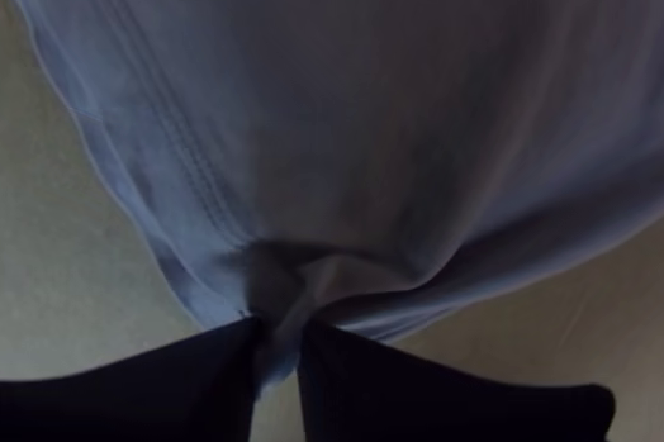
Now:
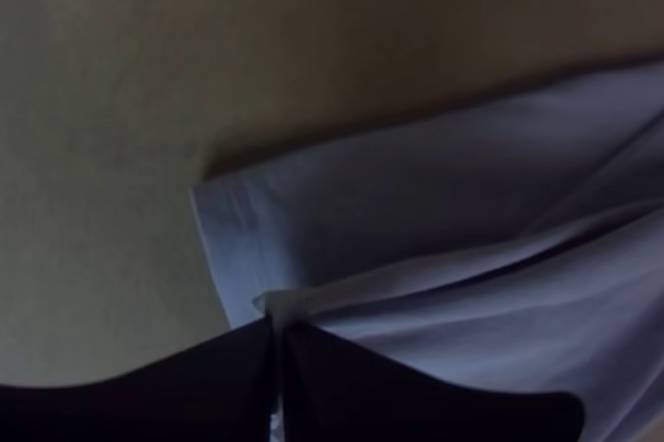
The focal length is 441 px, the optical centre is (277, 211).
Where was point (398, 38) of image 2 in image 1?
out of view
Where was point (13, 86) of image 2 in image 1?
out of view
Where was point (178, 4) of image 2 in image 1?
out of view
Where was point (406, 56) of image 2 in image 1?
out of view
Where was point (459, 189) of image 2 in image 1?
out of view
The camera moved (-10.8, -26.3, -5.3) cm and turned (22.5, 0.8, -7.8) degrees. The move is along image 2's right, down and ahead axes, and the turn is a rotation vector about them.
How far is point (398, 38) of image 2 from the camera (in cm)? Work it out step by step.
In image 1: out of view, so can't triangulate
Estimated depth ≈ 18.0 cm
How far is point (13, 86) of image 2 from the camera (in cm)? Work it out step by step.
In image 1: out of view, so can't triangulate
Estimated depth ≈ 17.7 cm
